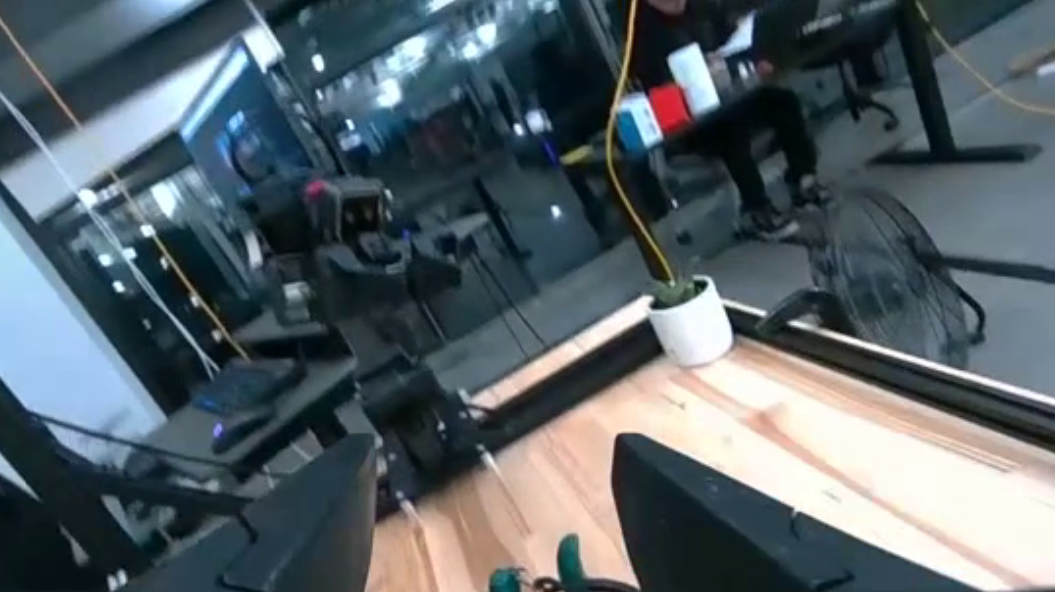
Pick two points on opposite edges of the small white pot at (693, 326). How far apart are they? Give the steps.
True span ≈ 7.2 cm
Edge pixels: (660, 340), (723, 309)
Span in the image = √((723 − 660)² + (340 − 309)²) = 70 px
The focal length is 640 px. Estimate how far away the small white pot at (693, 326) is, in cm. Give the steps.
Distance from the camera = focal length × true span / span in the image = 640 × 7.2 / 70 = 65.8 cm
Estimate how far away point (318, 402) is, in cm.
115.5
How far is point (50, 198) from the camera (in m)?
3.577
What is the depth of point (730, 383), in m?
0.629
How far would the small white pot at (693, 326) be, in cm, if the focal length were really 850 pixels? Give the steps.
Distance from the camera = focal length × true span / span in the image = 850 × 7.2 / 70 = 87.4 cm
